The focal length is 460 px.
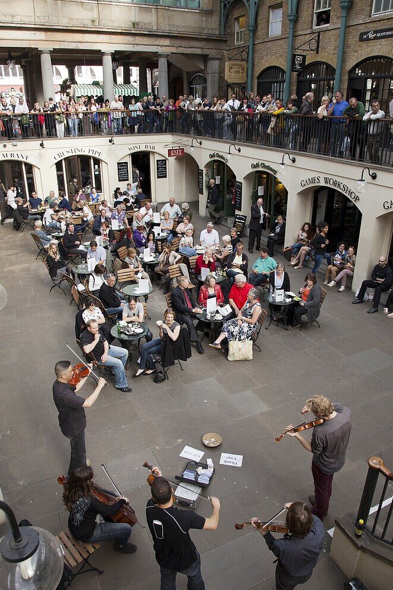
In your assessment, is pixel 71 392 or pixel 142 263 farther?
pixel 142 263

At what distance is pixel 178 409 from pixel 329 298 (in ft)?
19.7

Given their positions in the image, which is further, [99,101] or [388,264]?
[99,101]

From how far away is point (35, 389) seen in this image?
27.0 feet

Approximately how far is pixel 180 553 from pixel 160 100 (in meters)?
21.3

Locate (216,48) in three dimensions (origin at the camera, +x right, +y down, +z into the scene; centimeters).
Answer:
(95, -1183, 2222)

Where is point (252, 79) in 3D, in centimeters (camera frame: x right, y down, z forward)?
(246, -949, 2035)

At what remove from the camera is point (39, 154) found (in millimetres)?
19440

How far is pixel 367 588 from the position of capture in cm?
457

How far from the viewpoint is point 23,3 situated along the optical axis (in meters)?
18.6

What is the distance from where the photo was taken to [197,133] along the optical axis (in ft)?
64.9

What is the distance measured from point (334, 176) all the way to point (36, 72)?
20.1m

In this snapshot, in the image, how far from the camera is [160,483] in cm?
378

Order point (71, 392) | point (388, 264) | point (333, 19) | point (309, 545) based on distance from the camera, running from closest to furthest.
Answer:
point (309, 545) → point (71, 392) → point (388, 264) → point (333, 19)

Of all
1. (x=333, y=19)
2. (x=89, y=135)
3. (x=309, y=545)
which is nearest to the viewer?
(x=309, y=545)

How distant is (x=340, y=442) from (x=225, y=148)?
14576 mm

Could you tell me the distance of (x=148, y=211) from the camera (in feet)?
50.9

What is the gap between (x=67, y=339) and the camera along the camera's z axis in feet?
32.8

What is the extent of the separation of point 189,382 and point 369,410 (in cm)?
307

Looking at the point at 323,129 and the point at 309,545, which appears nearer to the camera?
the point at 309,545

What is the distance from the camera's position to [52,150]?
19626 mm

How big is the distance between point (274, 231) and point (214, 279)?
22.0ft

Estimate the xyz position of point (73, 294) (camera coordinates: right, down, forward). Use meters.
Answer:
(-2.84, -0.01, 10.62)
